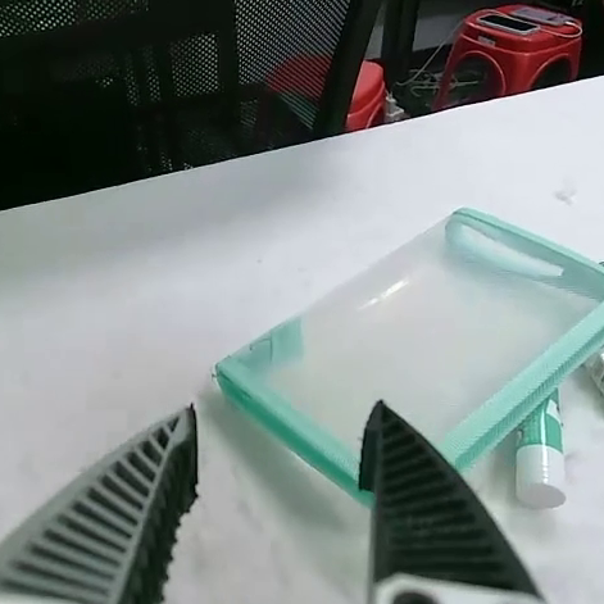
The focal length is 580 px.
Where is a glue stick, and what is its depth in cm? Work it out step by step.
Pixel: (539, 462)
Edges: (537, 409), (540, 507)
Apparent span = √((540 − 537)² + (507 − 409)²) = 98 px
True span ≈ 4.7 cm
Distance = focal length × true span ÷ apparent span = 580 × 4.7 ÷ 98 = 27.8 cm
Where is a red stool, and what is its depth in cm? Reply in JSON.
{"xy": [527, 67], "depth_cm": 133.2}
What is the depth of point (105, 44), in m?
0.51
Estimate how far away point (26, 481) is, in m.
0.29
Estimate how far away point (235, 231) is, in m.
0.44
